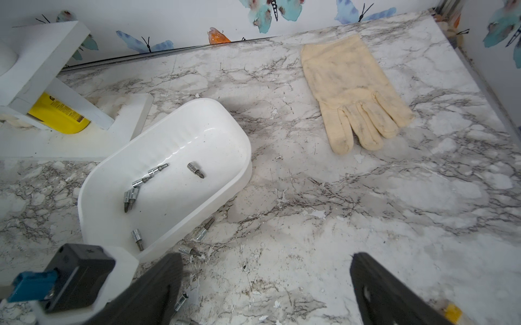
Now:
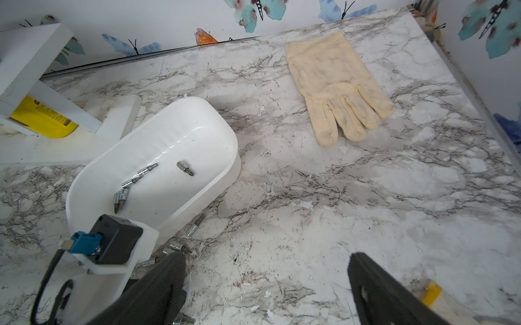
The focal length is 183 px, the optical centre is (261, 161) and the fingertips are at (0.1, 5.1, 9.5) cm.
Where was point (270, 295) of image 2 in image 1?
[279, 305]
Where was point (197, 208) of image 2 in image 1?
[207, 213]
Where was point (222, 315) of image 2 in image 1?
[229, 322]
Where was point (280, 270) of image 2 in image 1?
[290, 280]
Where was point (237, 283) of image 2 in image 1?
[246, 290]
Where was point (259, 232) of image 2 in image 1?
[269, 239]
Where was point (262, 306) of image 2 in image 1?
[271, 316]
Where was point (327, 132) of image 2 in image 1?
[342, 139]
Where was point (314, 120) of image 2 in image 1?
[328, 126]
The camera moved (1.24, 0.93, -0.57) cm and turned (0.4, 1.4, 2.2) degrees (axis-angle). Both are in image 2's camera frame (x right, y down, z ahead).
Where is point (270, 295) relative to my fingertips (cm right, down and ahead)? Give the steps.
Same point in image 1: (279, 305)
Lens distortion: small
Corrected for the turn = (279, 305) rotated by (-0.4, -1.4, -2.2) degrees = (280, 306)
Disparity in y = 306 - 295 = 11 px
Pixels from centre = 306 - 161 = 145 px
Depth = (focal length · move down - pixels from centre · move ahead) / disparity = (183 · 0.93 - 145 · (-0.57)) / 11 = (170.19 - (-82.65)) / 11 = 252.84 / 11 = 23.0 cm
Right of the camera ≈ 1.1 cm
Down from the camera ≈ 15.8 cm
From the fingertips = (right, down, depth) - fingertips = (1.1, 15.8, 23.0) - (0.1, 5.1, 9.5) = (1.0, 10.7, 13.5) cm
Between the fingers? no
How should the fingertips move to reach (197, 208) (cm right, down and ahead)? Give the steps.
Same point in image 1: (207, 213)
Lens distortion: small
Corrected for the turn = (207, 213) rotated by (-0.4, -1.4, -2.2) degrees = (204, 217)
Disparity in y = 217 - 208 = 9 px, too small to triangulate
Depth ≈ 26.0 cm
Right of the camera ≈ -9.2 cm
Down from the camera ≈ 6.4 cm
From the fingertips = (right, down, depth) - fingertips = (-9.2, 6.4, 26.0) - (0.1, 5.1, 9.5) = (-9.3, 1.3, 16.5) cm
Between the fingers? no
